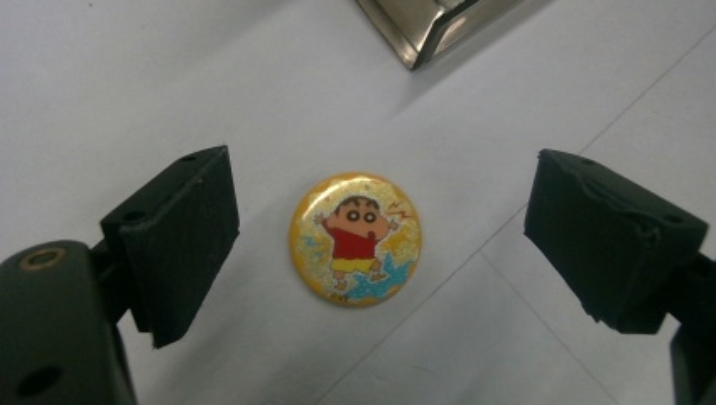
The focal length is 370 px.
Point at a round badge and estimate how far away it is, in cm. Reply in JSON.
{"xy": [353, 238], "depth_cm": 11.9}
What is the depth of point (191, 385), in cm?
11.3
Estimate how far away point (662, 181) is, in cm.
14.0
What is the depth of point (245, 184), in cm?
12.7
